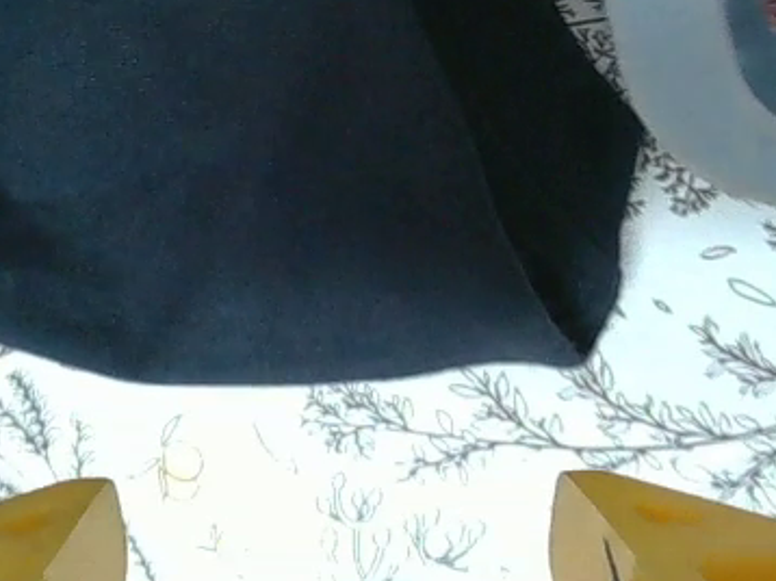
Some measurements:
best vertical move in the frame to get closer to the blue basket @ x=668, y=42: up
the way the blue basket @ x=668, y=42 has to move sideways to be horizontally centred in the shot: left.
